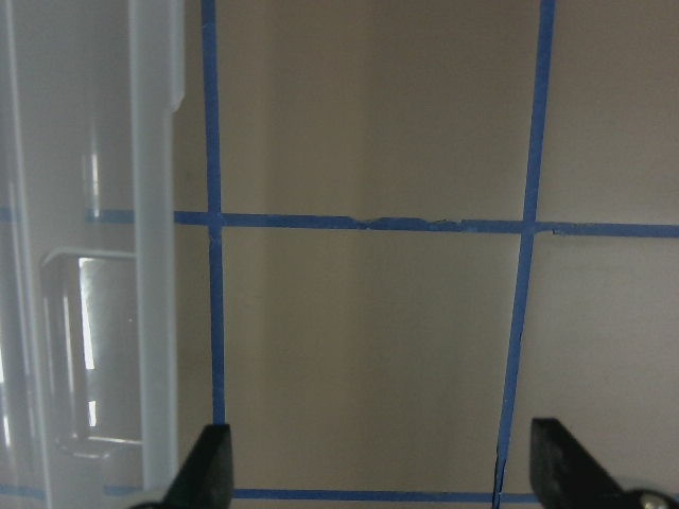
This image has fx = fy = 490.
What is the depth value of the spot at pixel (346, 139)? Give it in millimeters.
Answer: Approximately 361 millimeters.
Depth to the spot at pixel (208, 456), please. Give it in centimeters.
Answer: Approximately 12.5 centimeters.
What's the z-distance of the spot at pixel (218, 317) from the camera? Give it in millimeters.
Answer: Approximately 390 millimeters.
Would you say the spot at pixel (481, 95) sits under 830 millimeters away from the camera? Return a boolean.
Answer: True
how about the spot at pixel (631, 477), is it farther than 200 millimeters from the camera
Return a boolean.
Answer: True
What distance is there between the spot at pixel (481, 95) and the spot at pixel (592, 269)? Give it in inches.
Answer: Approximately 6.4 inches.
